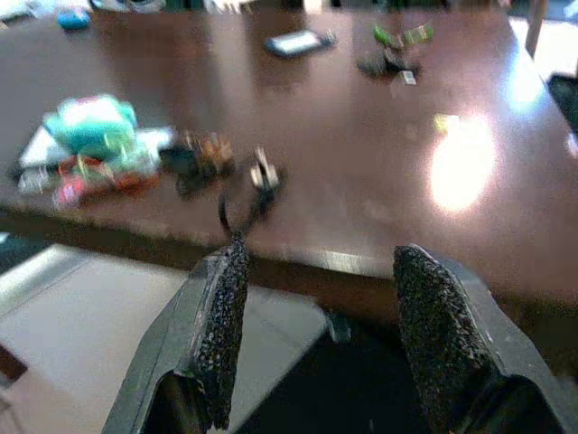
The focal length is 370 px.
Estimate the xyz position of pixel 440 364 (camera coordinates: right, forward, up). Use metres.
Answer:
(0.033, 0.079, -0.033)

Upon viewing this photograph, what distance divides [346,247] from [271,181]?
85 mm

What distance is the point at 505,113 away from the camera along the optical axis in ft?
1.240

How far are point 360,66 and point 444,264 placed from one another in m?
0.472

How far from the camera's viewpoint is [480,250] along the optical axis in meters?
0.240

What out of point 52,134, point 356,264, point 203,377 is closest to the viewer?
point 203,377

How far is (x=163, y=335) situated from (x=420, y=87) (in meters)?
0.450

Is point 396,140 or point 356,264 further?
point 396,140

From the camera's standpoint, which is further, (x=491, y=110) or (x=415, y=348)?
(x=491, y=110)

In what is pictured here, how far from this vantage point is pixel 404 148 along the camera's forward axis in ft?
1.106

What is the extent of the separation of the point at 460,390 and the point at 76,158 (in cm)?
37.6

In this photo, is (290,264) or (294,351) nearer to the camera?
(290,264)

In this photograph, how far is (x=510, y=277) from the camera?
225 mm

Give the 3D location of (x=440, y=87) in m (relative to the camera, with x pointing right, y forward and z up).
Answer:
(0.181, 0.438, 0.151)

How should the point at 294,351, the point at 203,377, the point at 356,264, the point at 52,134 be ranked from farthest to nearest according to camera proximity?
1. the point at 294,351
2. the point at 52,134
3. the point at 356,264
4. the point at 203,377

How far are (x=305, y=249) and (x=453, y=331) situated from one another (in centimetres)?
17.9

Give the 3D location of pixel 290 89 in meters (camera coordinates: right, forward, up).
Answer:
(0.001, 0.461, 0.156)

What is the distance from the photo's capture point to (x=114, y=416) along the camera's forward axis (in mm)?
61

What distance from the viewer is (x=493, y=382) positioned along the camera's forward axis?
0.065m

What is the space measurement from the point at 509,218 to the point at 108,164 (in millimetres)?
339

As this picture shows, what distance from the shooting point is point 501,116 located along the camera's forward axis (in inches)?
14.70

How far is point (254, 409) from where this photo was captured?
0.796 m

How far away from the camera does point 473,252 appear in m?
0.239
